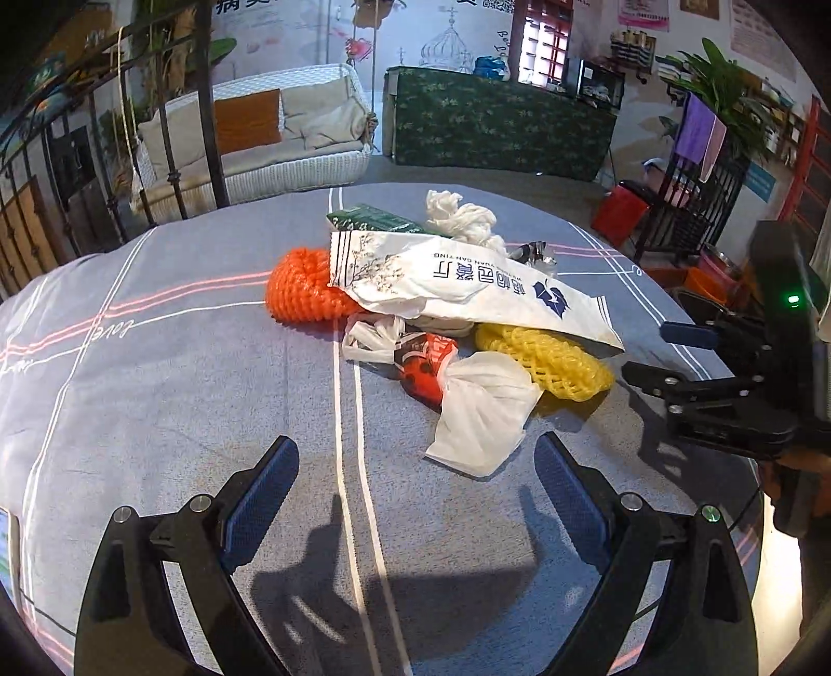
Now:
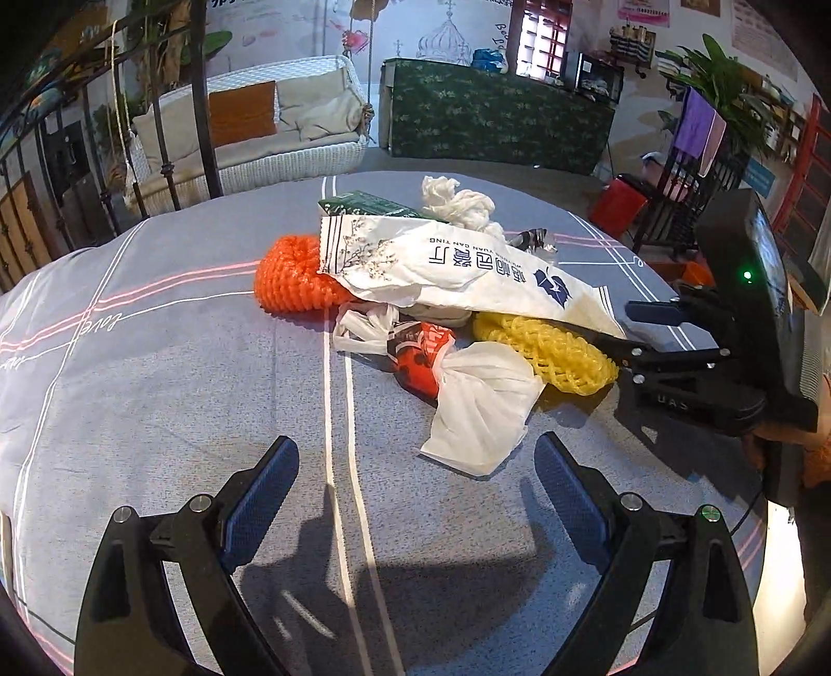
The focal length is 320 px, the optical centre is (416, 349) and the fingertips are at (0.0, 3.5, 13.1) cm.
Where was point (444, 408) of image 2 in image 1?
[448, 414]
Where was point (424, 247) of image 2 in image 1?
[429, 262]
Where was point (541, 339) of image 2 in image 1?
[539, 349]
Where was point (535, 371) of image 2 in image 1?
[533, 379]
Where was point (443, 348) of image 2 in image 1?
[446, 357]
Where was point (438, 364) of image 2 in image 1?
[442, 373]
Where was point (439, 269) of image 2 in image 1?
[443, 283]
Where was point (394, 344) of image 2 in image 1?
[401, 354]
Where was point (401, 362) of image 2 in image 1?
[407, 370]
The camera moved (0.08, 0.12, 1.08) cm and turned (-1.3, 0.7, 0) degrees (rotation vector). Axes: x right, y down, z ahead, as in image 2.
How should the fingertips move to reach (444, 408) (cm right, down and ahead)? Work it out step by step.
Match in image 1: (448, 414)
Lens distortion: small
With the camera's turn undone = (448, 414) rotated by (1.3, -0.7, 0) degrees = (444, 406)
Shift in y = 406 - 408 = -2 px, too small to triangulate
Depth by eye ≈ 14.8 cm
Right of the camera = (x - centre x) * depth / focal length = (444 - 416) * 14.8 / 320 = 1.3 cm
Down from the camera = (y - centre y) * depth / focal length = (408 - 349) * 14.8 / 320 = 2.7 cm
Offset = (right, down, depth) - fingertips = (1.3, 2.7, 14.8) - (0.0, 3.5, 13.1) = (1.3, -0.8, 1.7) cm
Would closing now pinch that exact spot? no
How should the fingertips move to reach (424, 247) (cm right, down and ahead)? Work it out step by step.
Match in image 1: (429, 262)
Lens distortion: small
With the camera's turn undone = (429, 262) rotated by (1.3, -0.7, 0) degrees = (425, 254)
Shift in y = 254 - 247 = 7 px, too small to triangulate
Depth by eye ≈ 17.0 cm
Right of the camera ≈ 0.5 cm
Down from the camera ≈ -5.6 cm
Offset = (right, down, depth) - fingertips = (0.5, -5.6, 17.0) - (0.0, 3.5, 13.1) = (0.5, -9.1, 3.9) cm
Would closing now pinch that exact spot? no
